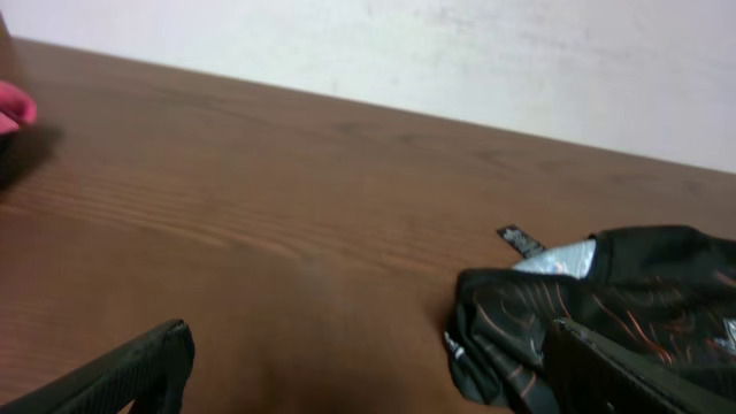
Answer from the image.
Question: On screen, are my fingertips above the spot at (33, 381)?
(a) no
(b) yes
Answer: (b)

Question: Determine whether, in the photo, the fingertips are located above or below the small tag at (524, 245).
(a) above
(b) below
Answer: (b)

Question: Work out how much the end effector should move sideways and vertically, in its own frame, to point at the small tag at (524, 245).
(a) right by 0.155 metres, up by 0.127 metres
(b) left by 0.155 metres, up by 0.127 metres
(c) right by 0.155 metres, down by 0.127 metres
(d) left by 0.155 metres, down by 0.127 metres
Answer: (c)

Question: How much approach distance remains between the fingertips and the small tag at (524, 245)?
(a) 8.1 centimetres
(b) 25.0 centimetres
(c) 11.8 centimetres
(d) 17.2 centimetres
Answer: (b)

